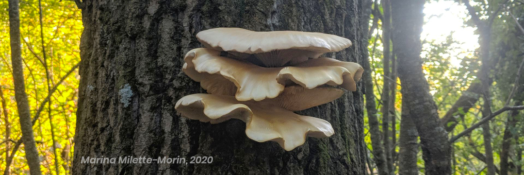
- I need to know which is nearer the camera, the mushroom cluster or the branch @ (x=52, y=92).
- the mushroom cluster
